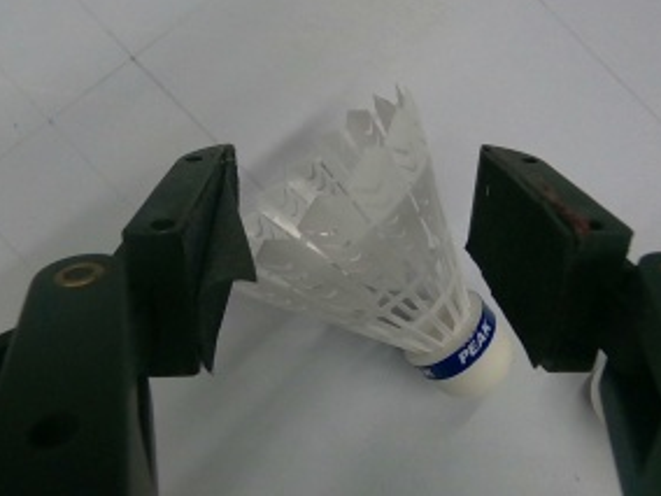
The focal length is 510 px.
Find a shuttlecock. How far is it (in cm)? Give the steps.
Position in the image: (345, 227)
Endpoints: (278, 305), (448, 237)
Apparent span = √((448 - 278)² + (305 - 237)²) = 183 px
True span ≈ 3.7 cm
Depth = focal length · true span / apparent span = 510 · 3.7 / 183 = 10.3 cm
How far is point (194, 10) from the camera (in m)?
0.155
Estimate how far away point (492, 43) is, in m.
0.171
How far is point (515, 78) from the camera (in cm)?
17.0
